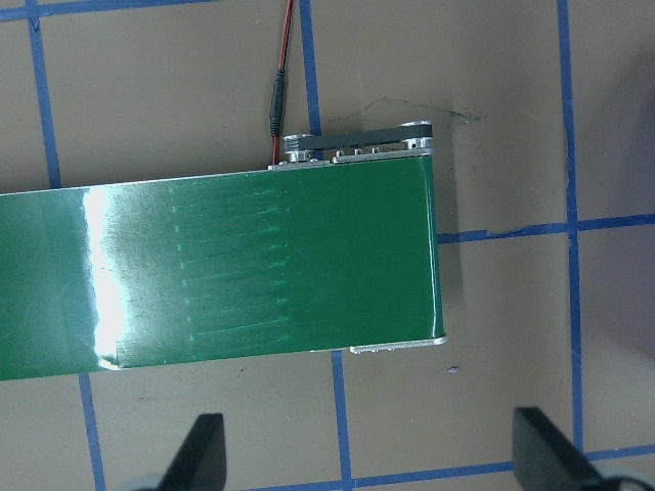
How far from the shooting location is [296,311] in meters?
0.390

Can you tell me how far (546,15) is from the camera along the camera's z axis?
1.421 ft

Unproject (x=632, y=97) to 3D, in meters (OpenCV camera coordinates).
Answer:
(0.283, -0.137, 0.444)

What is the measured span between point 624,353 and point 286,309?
34.6 cm

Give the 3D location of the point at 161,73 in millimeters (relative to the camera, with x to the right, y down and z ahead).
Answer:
(-156, -153, 427)

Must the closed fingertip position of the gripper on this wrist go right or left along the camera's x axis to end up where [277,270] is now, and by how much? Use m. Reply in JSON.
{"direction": "left", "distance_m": 0.057}

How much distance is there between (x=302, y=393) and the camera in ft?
1.523

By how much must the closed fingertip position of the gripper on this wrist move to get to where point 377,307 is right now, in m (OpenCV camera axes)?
(0.025, -0.006, 0.232)

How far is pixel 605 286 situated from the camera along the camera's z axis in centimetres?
46.4

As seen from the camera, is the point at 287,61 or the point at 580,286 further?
the point at 580,286

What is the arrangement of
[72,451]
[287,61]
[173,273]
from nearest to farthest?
1. [173,273]
2. [287,61]
3. [72,451]

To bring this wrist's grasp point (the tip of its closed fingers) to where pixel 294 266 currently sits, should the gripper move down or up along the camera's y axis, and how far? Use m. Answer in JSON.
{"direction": "up", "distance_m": 0.040}

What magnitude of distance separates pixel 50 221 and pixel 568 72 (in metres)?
0.471

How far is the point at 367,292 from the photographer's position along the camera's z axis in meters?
0.391

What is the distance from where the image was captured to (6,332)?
1.253 ft

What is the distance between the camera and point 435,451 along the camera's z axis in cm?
47.7

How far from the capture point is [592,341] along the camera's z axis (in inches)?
18.50

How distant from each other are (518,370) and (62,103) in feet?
1.641

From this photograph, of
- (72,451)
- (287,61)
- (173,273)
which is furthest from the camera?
(72,451)

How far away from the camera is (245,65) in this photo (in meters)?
0.429

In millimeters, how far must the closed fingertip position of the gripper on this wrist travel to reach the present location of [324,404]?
323

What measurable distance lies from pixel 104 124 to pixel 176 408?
0.910 feet

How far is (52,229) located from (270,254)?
0.175 metres

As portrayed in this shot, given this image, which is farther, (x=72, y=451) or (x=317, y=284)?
(x=72, y=451)

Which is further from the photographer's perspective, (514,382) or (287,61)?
(514,382)

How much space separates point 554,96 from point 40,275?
1.562ft

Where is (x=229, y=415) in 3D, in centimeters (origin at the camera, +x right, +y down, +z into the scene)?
(-10.2, 17.0, 46.4)
